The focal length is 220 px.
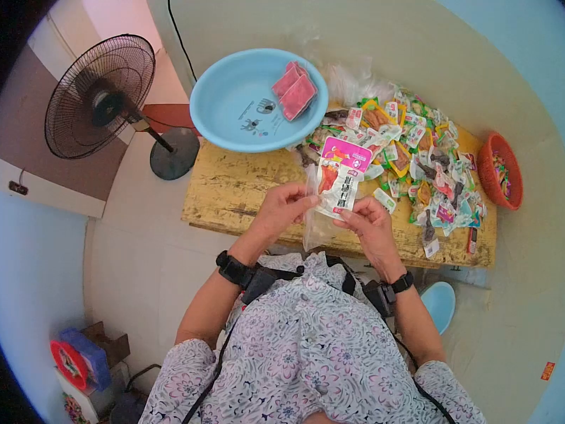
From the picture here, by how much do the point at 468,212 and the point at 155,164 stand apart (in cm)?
202.4

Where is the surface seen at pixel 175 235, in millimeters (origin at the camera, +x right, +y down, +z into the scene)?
(-915, 188, 1680)

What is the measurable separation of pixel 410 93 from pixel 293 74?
0.449m

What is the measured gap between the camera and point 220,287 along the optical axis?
0.317m

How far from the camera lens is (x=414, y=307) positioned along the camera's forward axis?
31.0 centimetres

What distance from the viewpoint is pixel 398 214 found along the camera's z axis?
62.6 centimetres

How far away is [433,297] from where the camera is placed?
0.977m

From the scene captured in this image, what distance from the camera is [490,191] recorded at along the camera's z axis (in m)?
0.617

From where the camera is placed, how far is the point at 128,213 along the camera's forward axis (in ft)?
5.173

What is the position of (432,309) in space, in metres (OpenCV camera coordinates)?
(0.891, 0.593, 0.987)

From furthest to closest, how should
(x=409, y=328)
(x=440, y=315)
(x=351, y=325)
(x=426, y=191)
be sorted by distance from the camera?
(x=440, y=315)
(x=426, y=191)
(x=409, y=328)
(x=351, y=325)

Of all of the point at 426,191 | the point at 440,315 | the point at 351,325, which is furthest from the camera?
the point at 440,315

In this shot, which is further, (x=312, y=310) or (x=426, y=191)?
(x=426, y=191)

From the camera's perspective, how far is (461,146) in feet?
2.341

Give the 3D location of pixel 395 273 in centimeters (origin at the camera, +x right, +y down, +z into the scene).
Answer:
(19.3, 10.6, 32.9)

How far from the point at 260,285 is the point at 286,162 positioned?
38.4 cm

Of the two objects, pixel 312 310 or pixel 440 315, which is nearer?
pixel 312 310

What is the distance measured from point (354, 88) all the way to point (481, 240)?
80.1 centimetres

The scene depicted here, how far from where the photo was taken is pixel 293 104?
0.589m

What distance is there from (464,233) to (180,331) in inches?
37.50

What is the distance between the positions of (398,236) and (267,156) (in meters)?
0.470

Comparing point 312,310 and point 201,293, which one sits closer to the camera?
point 312,310

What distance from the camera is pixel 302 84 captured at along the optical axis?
0.543 meters
